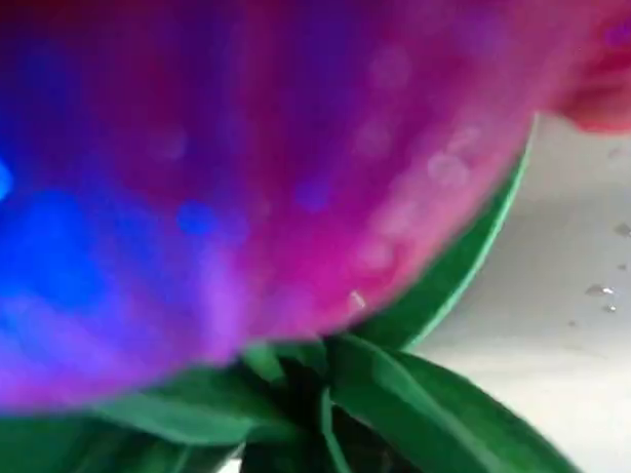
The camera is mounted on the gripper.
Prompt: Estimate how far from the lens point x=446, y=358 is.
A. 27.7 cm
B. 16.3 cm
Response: B

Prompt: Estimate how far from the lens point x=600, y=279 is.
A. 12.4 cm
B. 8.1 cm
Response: A

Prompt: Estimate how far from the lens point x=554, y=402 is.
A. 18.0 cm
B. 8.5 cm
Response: A

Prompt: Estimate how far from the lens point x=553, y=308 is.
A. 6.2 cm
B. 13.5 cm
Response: B

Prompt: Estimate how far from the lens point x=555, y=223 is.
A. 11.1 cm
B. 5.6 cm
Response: A

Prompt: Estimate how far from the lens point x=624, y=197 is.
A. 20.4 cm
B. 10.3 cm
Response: B

